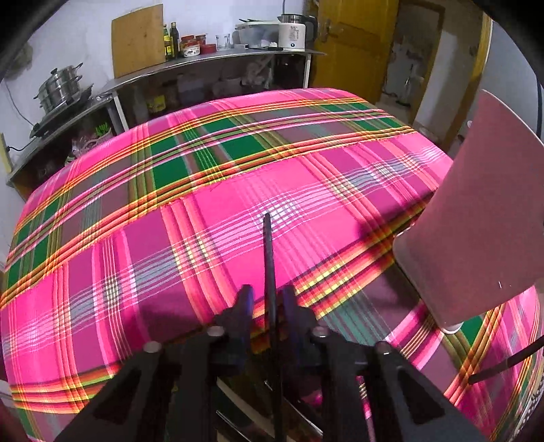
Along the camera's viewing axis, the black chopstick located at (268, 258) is 13.6 centimeters out.
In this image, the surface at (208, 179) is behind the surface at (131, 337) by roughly 7.7 centimeters.
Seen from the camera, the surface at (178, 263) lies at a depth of 13.4 centimeters.
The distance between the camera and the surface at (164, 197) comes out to 16.8 centimeters.
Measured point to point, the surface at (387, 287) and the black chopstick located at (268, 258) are 8.7 centimeters apart.
